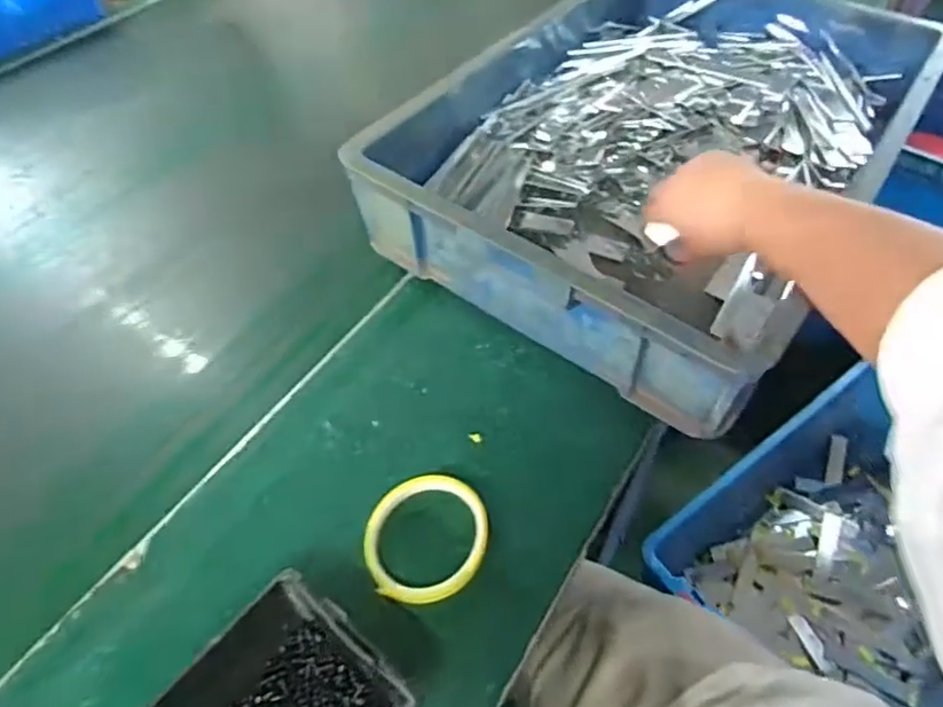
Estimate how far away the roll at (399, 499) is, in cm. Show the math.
Opposite edges: (428, 473), (427, 605)
Real span ≈ 9.8 cm
Apparent span = √((428 − 427)² + (605 − 473)²) = 132 px
Focal length ≈ 650 px
Distance = focal length × real span ÷ apparent span = 650 × 9.8 ÷ 132 = 48.3 cm
